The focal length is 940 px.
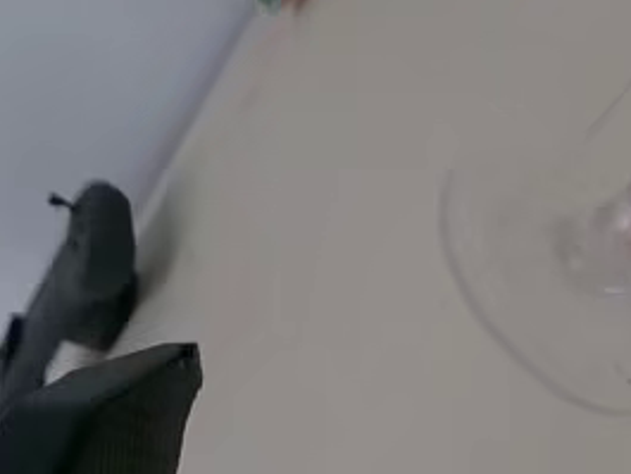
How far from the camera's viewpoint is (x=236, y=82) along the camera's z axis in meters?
0.646

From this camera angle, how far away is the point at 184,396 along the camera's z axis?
10.2 cm

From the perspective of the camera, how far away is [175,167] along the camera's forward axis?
27.87 inches

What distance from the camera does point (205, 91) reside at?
0.700 metres

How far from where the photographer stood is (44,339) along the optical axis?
0.654 m
